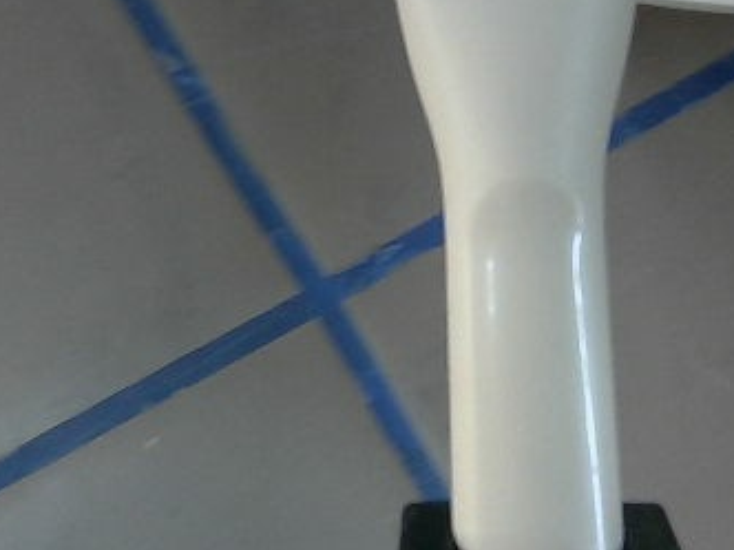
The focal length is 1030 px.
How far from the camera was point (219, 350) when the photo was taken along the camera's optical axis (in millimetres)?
355

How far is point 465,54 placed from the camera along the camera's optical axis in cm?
14.6

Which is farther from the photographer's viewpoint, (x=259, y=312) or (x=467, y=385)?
(x=259, y=312)

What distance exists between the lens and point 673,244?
355 mm

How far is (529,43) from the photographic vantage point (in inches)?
5.65

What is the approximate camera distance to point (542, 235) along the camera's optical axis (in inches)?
5.62

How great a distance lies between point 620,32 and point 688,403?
241 mm

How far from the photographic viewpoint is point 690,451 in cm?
36.5

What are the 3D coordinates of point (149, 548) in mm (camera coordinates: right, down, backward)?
(-74, 93, -364)

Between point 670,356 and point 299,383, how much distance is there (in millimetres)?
131

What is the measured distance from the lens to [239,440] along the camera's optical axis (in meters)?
0.36

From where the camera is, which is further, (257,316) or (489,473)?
(257,316)

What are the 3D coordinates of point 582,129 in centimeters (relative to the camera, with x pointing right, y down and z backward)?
(3.1, -2.1, -14.6)

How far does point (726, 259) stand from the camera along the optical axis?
356mm

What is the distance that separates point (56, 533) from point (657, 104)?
252mm

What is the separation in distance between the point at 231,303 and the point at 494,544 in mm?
222

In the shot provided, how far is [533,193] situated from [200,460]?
0.24 metres

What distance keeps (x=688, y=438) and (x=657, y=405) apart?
0.02 meters

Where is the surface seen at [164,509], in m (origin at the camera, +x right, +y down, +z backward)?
(-0.068, 0.079, -0.363)

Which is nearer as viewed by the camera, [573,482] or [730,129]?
[573,482]

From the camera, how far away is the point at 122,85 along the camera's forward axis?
1.122ft
